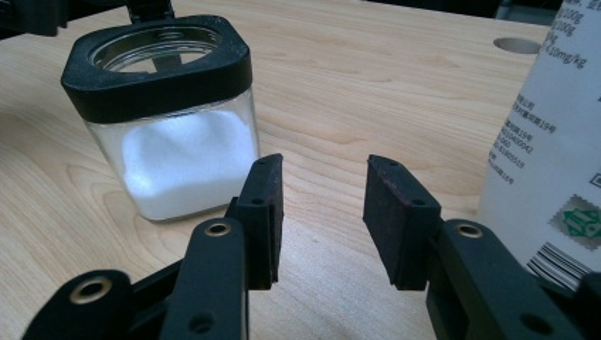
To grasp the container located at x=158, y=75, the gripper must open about sixty-eight millimetres.
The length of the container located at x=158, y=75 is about one hundred two millimetres.
